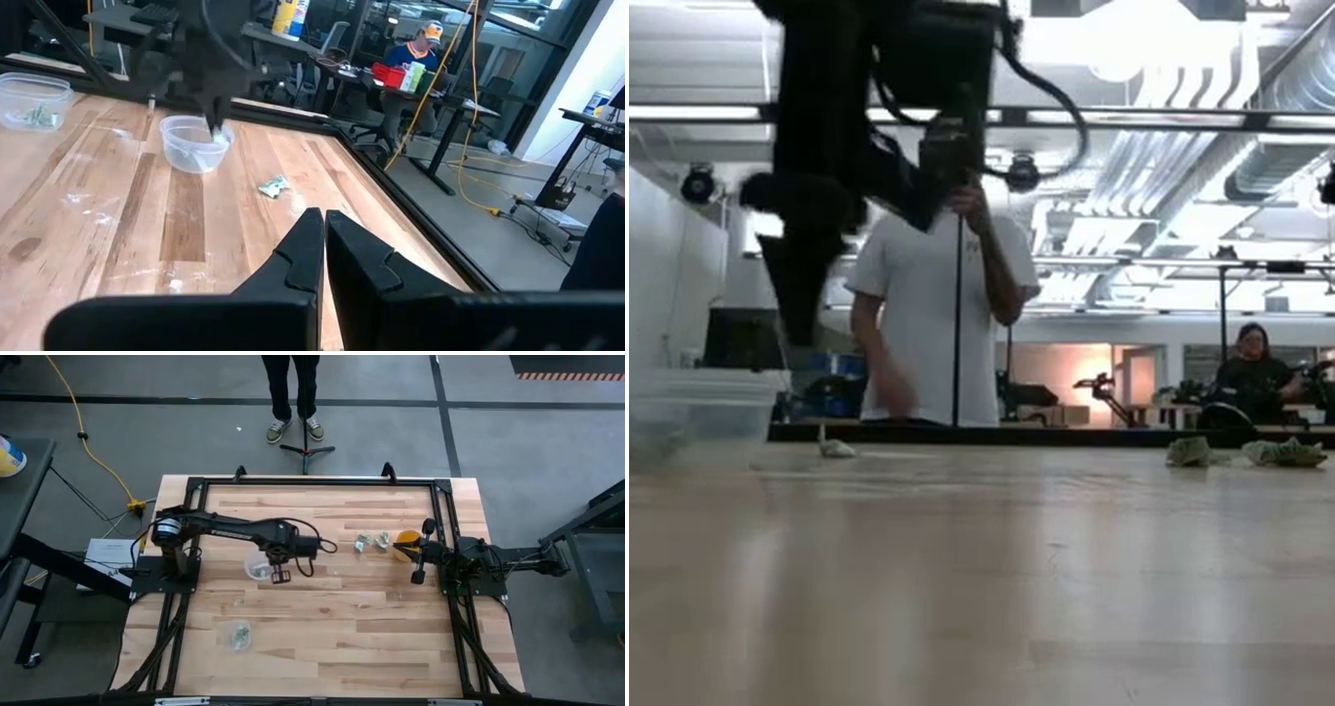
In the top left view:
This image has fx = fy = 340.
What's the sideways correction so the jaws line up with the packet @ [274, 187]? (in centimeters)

left by 4.2 cm

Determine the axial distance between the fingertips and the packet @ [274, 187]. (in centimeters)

about 35.3 cm

